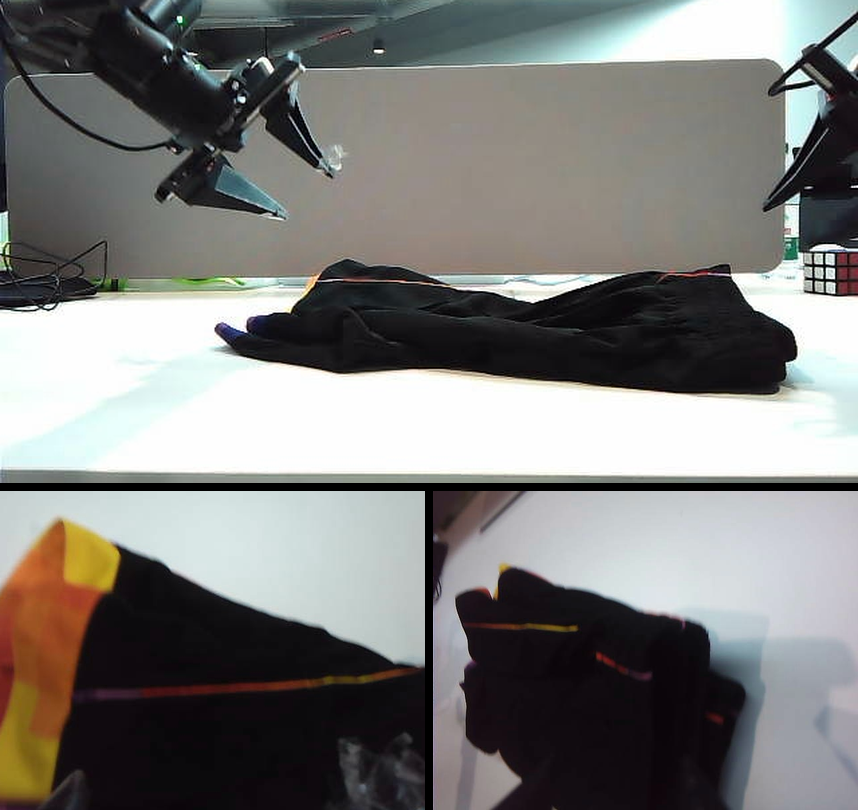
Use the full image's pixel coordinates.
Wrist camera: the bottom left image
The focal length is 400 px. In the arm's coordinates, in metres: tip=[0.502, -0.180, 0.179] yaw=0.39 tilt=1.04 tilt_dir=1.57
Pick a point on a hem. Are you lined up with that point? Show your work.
Hem: at (31, 682)
Spot straight below the gripper: (66, 798)
Offset right in the picture ≈ -0.028 m
Offset up in the picture ≈ 0.049 m
Picture right, in the arm's axes = (cos(yaw), sin(yaw)) = (cos(0.39), sin(0.39)) = (0.925, 0.380)
Picture up, in the arm's axes = (-sin(yaw), cos(yaw)) = (-0.380, 0.925)
Move = offset right × picture right + offset up × picture up = -0.028 × (0.925, 0.380) + 0.049 × (-0.380, 0.925) = (-0.045, 0.035) m
New position = tip + move = (0.502, -0.180) + (-0.045, 0.035) = (0.457, -0.145) m
Distance to move = √((-0.045)² + 0.035²) = 0.057 m
Lined up (within 0.02 m)? 0.057 ≥ 0.02, so no
